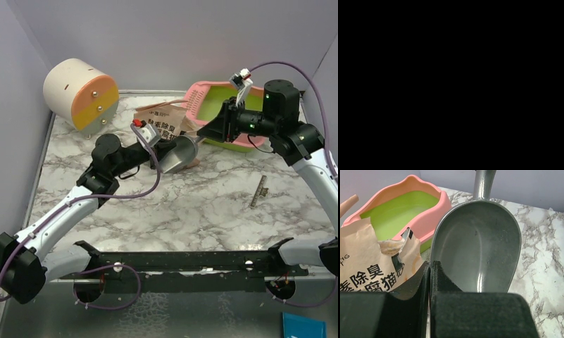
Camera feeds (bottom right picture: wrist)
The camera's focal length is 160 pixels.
> My fingers vs the scoop bowl at (481, 247): how far apart, left to right? Answer in a sentence.
The side-to-side move that centers the gripper on the scoop bowl at (481, 247) is 5.2 centimetres right.
> How far in front of the tool tip does the scoop bowl at (481, 247) sit along the gripper's pointing direction, ignoring sideways offset? Answer in a sentence.
Measured along the approach axis, the fingertips are short of the scoop bowl at (481, 247) by 2.2 centimetres.
